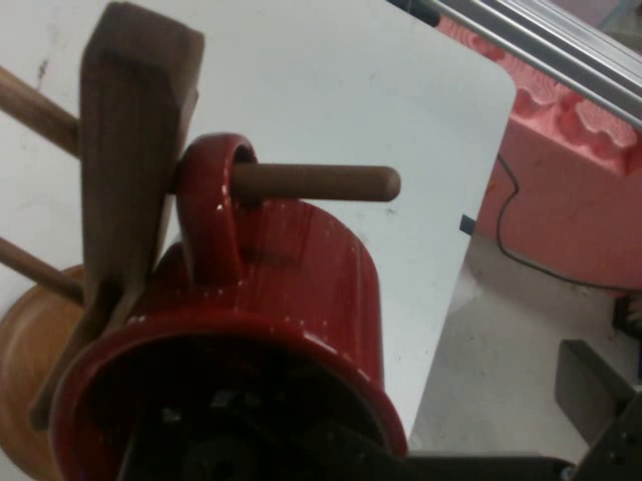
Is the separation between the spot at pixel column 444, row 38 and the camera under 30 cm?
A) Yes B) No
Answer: B) No
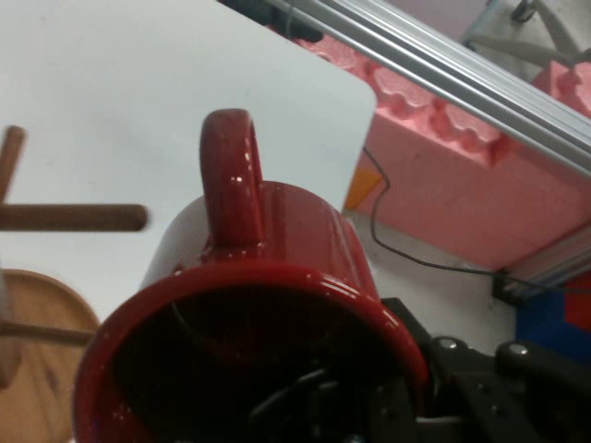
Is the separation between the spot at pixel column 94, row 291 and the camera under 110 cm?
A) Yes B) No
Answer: A) Yes
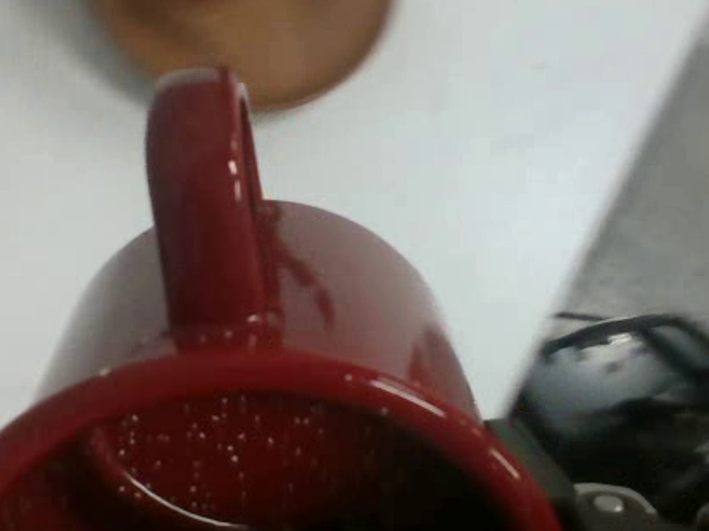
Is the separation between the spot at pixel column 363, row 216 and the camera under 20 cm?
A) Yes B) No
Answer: B) No
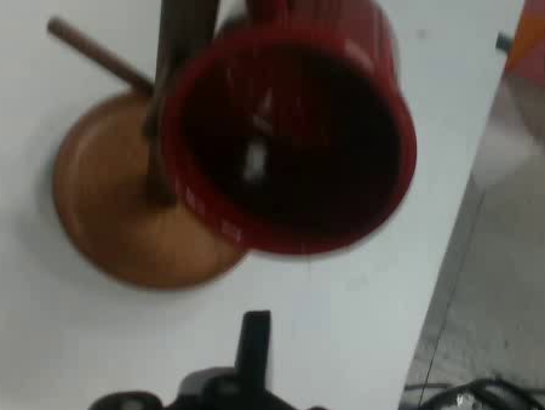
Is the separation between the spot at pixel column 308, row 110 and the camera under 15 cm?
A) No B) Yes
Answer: A) No
